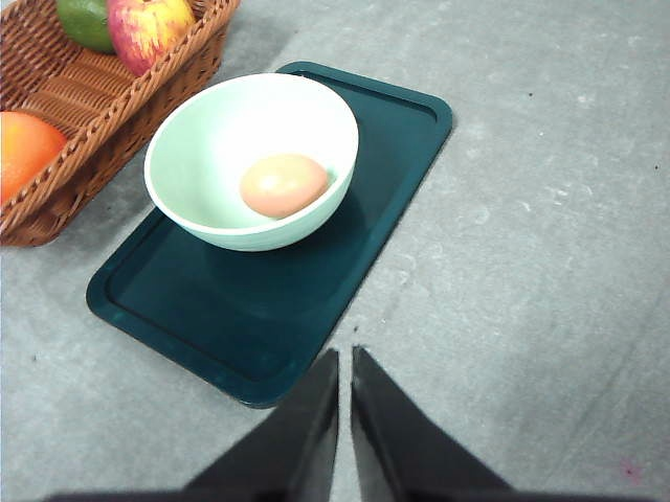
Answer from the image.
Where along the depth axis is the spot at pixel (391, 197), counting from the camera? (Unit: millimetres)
Approx. 337 millimetres.
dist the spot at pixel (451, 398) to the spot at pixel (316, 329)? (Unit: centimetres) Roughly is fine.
Approx. 9 centimetres.
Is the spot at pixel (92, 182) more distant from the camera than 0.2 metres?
Yes.
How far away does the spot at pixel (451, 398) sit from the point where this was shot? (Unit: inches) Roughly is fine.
Approx. 10 inches.
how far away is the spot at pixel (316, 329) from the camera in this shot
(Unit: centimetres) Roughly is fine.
Approx. 29 centimetres.
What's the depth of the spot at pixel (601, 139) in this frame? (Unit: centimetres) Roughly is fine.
Approx. 35 centimetres.
